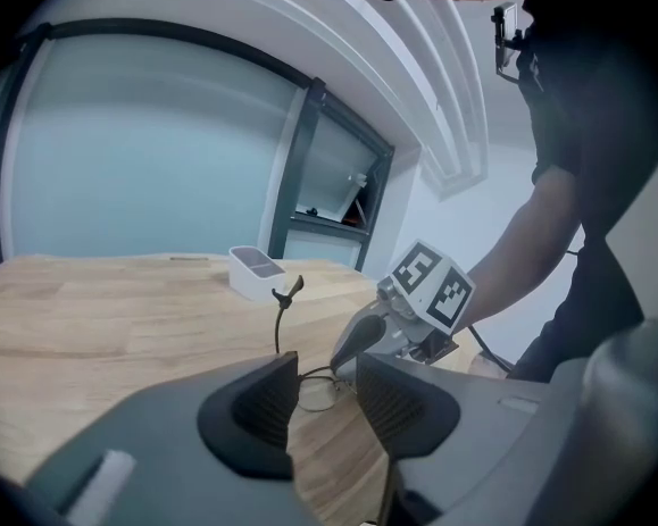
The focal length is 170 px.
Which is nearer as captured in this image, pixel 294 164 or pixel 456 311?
pixel 456 311

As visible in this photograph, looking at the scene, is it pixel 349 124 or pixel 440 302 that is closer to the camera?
pixel 440 302

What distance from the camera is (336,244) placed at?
1505mm

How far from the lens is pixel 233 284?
14.48 inches

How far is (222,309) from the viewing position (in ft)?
0.932

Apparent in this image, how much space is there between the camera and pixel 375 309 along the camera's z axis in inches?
9.11

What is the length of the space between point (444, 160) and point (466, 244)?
3.511 ft

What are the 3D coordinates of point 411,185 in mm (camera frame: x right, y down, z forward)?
(723, -680, 1356)

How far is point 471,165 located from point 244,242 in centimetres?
249.2

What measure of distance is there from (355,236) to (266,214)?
83.7 cm

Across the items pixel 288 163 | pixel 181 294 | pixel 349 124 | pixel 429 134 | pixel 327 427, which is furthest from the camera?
pixel 429 134

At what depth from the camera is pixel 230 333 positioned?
0.234 meters

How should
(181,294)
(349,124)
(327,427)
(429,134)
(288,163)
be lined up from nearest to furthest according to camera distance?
(327,427), (181,294), (288,163), (349,124), (429,134)

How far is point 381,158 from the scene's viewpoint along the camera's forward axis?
1507 millimetres

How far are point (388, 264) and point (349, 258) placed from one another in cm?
38.5

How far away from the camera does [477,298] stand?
0.170m

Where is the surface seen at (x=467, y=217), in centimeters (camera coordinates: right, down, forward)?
(176.4, -59.6, 182.0)

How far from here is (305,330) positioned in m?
0.300

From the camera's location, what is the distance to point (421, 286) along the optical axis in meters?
0.160

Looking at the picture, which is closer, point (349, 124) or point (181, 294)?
point (181, 294)

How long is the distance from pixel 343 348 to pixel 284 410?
15.1 cm

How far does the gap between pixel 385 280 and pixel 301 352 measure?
0.545ft

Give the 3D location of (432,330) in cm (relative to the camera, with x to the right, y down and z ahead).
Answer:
(10.5, 6.7, 15.2)
